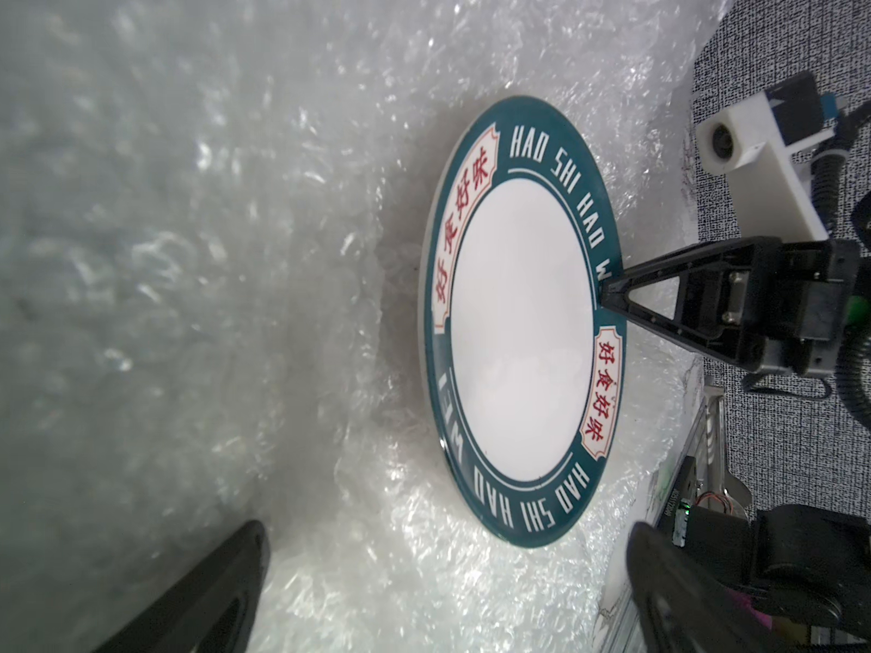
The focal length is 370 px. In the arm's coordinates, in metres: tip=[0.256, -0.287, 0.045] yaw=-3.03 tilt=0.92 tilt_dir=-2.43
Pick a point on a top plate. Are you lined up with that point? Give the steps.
Top plate: pixel (520, 338)
Spot straight below the gripper: (365, 499)
Gap right in the image: about 0.081 m
Gap up in the image: about 0.046 m
Image right, in the arm's axes = (cos(yaw), sin(yaw)) = (cos(-3.03), sin(-3.03)) = (-0.994, -0.111)
Image up, in the arm's axes = (-sin(yaw), cos(yaw)) = (0.111, -0.994)
Move = gap right * image right + gap up * image up = 0.081 * (-0.994, -0.111) + 0.046 * (0.111, -0.994) = (-0.075, -0.055) m
New position = tip + move = (0.256, -0.287) + (-0.075, -0.055) = (0.181, -0.342) m
Distance to move = sqrt((-0.075)^2 + (-0.055)^2) = 0.093 m
Lined up (within 0.02 m)? 0.093 >= 0.02, so no
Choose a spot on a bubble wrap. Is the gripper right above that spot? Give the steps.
Bubble wrap: pixel (175, 168)
Spot straight below the gripper: (365, 499)
Gap right in the image: about -0.050 m
Gap up in the image: about 0.083 m
Image right, in the arm's axes = (cos(yaw), sin(yaw)) = (cos(-3.03), sin(-3.03)) = (-0.994, -0.111)
Image up, in the arm's axes = (-sin(yaw), cos(yaw)) = (0.111, -0.994)
Move = gap right * image right + gap up * image up = -0.050 * (-0.994, -0.111) + 0.083 * (0.111, -0.994) = (0.059, -0.077) m
New position = tip + move = (0.256, -0.287) + (0.059, -0.077) = (0.315, -0.364) m
Distance to move = sqrt(0.059^2 + (-0.077)^2) = 0.097 m
Lined up (within 0.02 m)? 0.097 >= 0.02, so no
